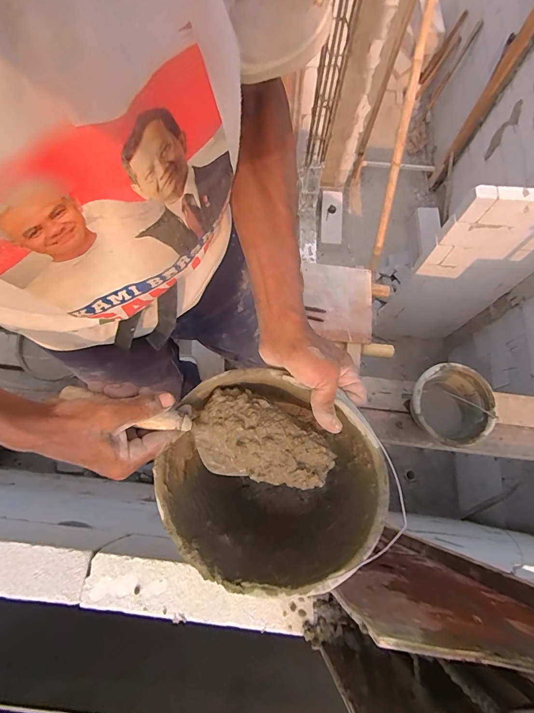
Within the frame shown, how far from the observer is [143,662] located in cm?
96.9

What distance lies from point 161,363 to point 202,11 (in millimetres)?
646

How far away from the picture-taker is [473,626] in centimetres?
42.6

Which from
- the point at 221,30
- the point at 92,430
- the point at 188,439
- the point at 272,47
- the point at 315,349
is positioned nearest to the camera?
the point at 221,30

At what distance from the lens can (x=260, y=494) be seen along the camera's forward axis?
0.57 meters

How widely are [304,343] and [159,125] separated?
236mm

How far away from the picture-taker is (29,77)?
0.555ft

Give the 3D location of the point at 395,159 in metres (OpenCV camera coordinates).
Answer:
(0.844, -1.294, 2.509)

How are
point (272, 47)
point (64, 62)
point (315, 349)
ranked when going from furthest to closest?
point (315, 349) → point (272, 47) → point (64, 62)

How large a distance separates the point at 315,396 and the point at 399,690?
1.200ft

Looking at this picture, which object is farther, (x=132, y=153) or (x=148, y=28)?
(x=132, y=153)

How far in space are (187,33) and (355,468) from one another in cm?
45.3

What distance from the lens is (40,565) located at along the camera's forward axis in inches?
23.72

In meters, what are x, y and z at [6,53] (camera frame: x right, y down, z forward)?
(-0.108, -0.126, 0.158)

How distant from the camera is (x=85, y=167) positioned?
0.22 m

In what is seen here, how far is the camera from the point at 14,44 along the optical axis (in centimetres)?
15.6

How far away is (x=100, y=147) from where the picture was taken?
215 millimetres

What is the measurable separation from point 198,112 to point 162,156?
36 millimetres

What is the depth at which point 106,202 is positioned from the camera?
0.26 metres

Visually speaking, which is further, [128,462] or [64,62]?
[128,462]

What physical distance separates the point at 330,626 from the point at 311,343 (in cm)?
44.1

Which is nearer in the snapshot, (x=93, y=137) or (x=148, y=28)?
(x=148, y=28)

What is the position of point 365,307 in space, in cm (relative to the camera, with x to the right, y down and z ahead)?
(39.0, -19.3, 152.8)
